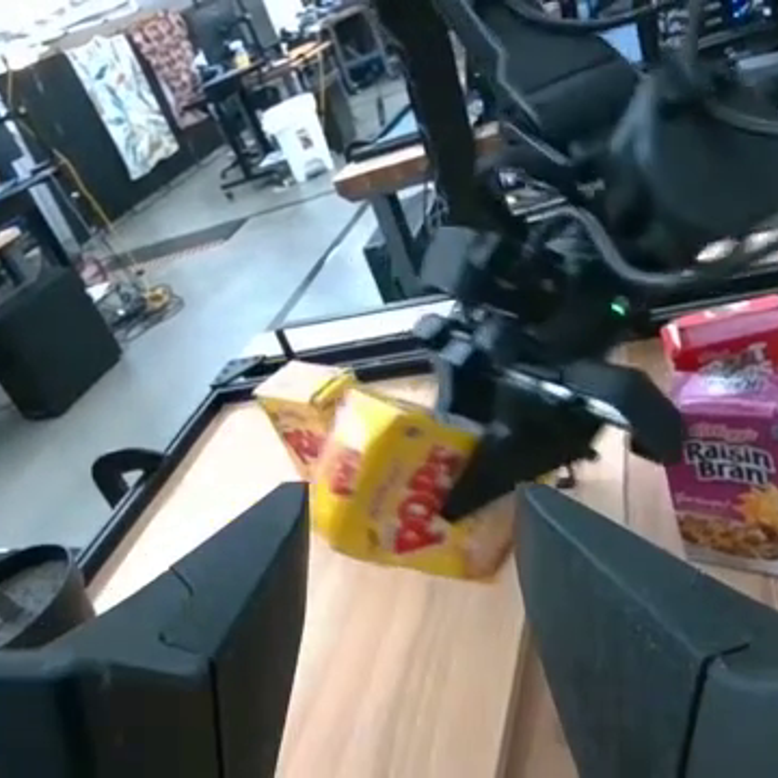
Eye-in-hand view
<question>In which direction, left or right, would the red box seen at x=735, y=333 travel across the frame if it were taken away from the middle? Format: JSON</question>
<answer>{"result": "right"}</answer>
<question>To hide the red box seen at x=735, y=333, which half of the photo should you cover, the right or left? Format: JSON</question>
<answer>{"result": "right"}</answer>
